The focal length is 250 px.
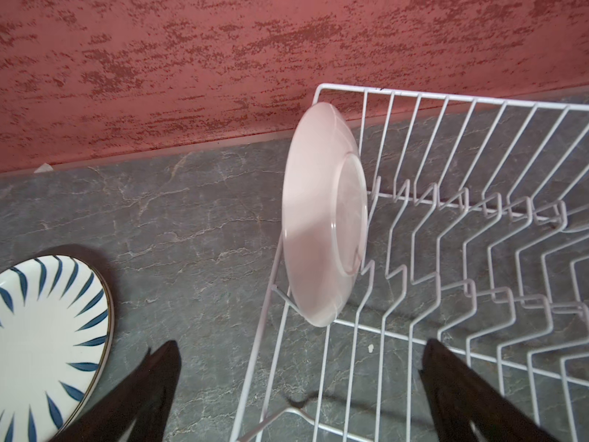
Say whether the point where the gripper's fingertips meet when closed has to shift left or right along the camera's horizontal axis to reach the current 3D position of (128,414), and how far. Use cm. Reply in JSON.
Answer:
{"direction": "left", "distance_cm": 4.7}

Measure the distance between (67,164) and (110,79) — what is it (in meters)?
0.181

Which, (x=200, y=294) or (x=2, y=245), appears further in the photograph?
(x=2, y=245)

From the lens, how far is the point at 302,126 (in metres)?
0.165

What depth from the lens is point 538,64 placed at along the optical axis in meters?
0.349

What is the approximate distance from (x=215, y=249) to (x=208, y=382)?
13.4cm

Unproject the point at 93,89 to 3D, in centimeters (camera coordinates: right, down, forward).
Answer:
(-25.3, -15.6, 31.2)

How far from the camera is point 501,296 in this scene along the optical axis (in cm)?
26.3

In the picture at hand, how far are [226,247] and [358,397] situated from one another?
20.8 cm

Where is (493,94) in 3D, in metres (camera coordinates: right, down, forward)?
(0.320, -0.191, 0.389)

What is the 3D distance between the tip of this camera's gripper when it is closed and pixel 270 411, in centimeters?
19.5

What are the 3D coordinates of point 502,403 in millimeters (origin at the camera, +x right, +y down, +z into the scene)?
(52, 42, 62)

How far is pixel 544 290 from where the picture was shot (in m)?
0.262

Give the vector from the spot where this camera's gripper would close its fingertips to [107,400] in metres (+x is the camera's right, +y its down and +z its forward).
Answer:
(-0.052, -0.002, -0.025)

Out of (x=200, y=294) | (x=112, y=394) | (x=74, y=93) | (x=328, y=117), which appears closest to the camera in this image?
(x=112, y=394)

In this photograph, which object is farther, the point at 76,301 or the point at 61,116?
the point at 61,116

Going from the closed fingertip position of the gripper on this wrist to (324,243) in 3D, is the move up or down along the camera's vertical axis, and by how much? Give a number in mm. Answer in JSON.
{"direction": "up", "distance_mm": 34}

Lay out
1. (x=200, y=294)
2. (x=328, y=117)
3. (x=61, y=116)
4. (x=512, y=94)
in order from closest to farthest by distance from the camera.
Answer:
(x=328, y=117)
(x=200, y=294)
(x=61, y=116)
(x=512, y=94)

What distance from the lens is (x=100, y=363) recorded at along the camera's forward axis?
256 mm

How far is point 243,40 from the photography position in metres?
0.279

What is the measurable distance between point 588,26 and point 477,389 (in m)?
0.496

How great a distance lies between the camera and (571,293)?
10.24 inches

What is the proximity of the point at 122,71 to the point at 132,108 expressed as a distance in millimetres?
53

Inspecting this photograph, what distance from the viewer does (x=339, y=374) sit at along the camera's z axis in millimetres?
251

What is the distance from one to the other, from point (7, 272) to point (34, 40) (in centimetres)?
25.3

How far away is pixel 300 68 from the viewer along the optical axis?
1.034 ft
